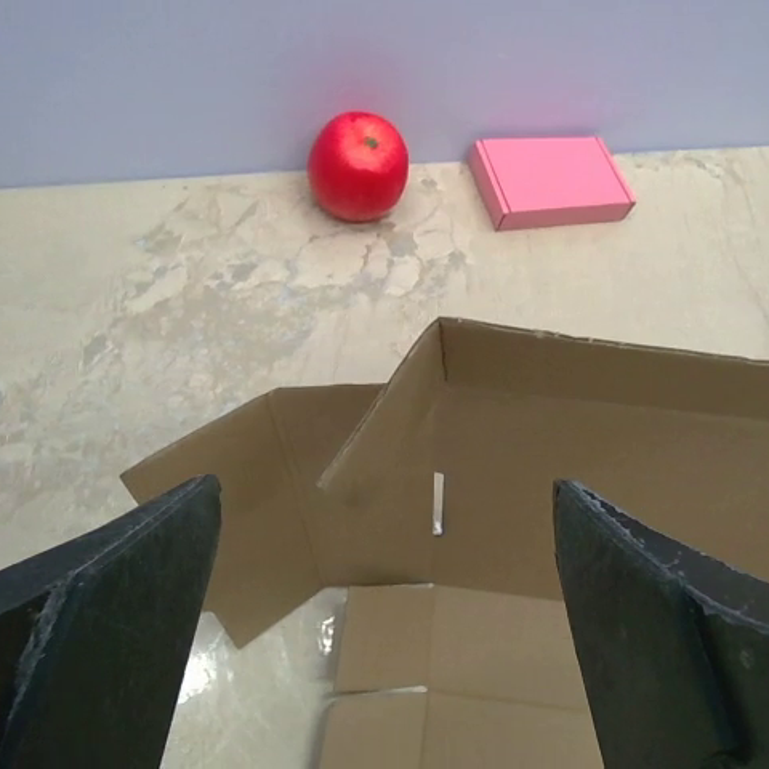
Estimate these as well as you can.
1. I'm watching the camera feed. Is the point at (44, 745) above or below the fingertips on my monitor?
The point at (44, 745) appears below the fingertips in the image.
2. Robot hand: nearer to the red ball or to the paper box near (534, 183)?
The closer one is the red ball.
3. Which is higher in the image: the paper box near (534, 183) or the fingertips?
In the image, the paper box near (534, 183) appears higher than the fingertips.
